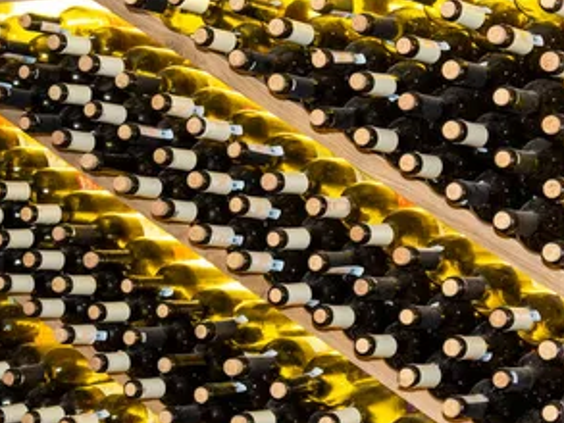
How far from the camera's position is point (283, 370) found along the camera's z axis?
207 centimetres

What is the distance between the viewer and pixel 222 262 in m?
2.03

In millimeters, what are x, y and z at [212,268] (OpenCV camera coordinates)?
(-109, 90, 2205)

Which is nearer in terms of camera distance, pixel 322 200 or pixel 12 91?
pixel 322 200

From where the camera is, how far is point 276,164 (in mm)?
2047

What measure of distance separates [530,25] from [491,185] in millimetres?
215

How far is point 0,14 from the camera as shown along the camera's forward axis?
2470mm

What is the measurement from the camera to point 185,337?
2.11 m

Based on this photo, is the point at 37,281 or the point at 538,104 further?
the point at 37,281

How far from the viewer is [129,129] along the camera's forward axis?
80.9 inches

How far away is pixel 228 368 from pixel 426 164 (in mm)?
449

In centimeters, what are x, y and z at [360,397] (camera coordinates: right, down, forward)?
(11, 27, 200)

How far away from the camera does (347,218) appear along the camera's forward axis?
1954 millimetres

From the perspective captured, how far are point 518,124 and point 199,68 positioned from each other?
544 millimetres

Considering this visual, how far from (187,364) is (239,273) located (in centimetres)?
19

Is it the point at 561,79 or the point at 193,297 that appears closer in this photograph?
the point at 561,79

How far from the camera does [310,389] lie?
6.64 feet

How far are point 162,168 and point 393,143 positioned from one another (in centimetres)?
43

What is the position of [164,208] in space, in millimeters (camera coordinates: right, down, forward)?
(-168, -4, 2012)

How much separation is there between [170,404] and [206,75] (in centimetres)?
51

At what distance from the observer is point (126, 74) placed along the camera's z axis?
2.12 metres
